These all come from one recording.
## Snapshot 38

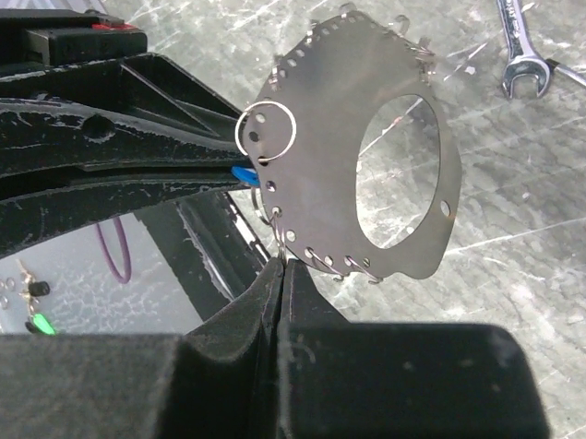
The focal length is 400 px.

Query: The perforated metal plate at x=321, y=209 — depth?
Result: 0.163 metres
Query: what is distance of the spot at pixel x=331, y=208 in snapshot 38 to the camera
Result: 0.166 metres
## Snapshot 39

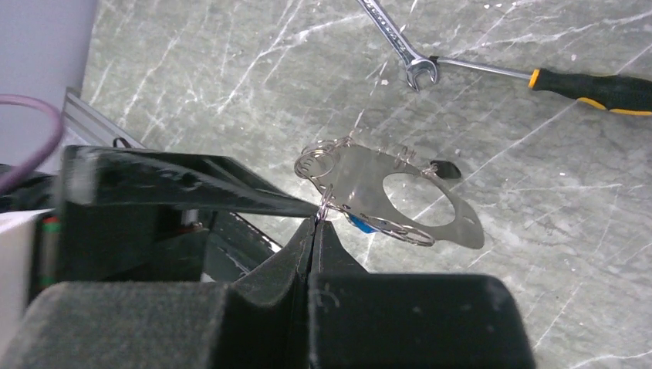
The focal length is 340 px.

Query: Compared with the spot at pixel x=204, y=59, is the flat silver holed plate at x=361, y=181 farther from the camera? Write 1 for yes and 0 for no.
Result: 0
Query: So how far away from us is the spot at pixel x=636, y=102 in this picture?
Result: 0.267 metres
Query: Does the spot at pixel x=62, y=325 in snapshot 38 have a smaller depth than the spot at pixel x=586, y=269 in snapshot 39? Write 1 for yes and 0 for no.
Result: 0
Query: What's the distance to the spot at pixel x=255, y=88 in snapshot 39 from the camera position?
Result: 0.450 metres
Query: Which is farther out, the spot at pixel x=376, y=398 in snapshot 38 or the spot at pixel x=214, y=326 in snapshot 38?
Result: The spot at pixel x=214, y=326 in snapshot 38
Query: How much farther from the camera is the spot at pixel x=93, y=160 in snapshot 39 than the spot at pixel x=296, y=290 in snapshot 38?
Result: 0.024 metres
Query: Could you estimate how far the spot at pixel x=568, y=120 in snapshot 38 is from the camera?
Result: 0.293 metres
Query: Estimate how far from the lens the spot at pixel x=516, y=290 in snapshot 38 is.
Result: 0.318 metres
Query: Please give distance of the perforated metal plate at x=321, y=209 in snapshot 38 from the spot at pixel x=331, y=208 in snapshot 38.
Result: 0.006 metres
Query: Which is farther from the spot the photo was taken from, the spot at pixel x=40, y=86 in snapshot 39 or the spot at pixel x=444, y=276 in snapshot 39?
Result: The spot at pixel x=40, y=86 in snapshot 39
